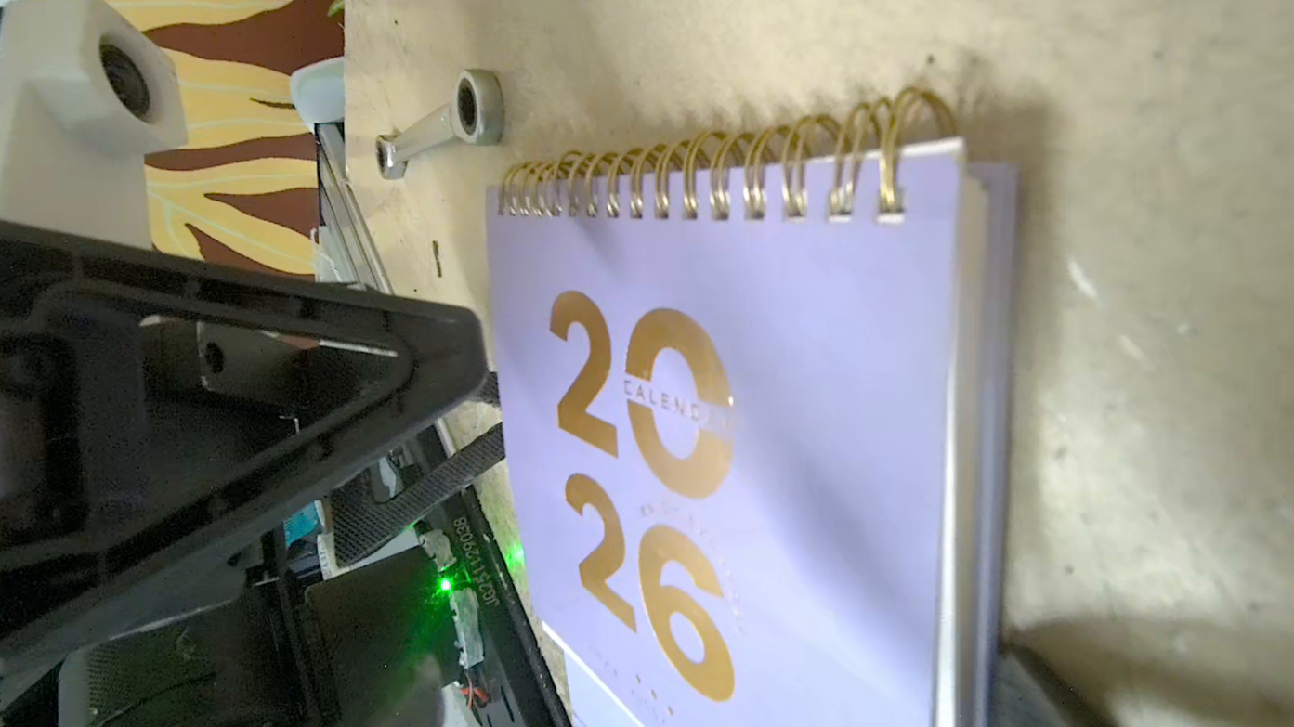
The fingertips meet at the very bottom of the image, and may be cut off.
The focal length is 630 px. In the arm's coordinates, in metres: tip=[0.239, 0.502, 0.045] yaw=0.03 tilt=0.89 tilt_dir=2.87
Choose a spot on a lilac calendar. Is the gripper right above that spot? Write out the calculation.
Lilac calendar: pixel (751, 474)
Spot straight below the gripper: (811, 626)
Gap right in the picture ≈ -0.013 m
Gap up in the picture ≈ 0.022 m
Picture right, in the arm's axes = (cos(yaw), sin(yaw)) = (cos(0.03), sin(0.03)) = (1.000, 0.030)
Picture up, in the arm's axes = (-sin(yaw), cos(yaw)) = (-0.030, 1.000)
Move = gap right × picture right + gap up × picture up = -0.013 × (1.000, 0.030) + 0.022 × (-0.030, 1.000) = (-0.014, 0.022) m
Goal = tip + move = (0.239, 0.502) + (-0.014, 0.022) = (0.225, 0.524) m
Length of the move = √((-0.014)² + 0.022²) = 0.026 m
Lined up (within 0.02 m)? 0.026 ≥ 0.02, so no
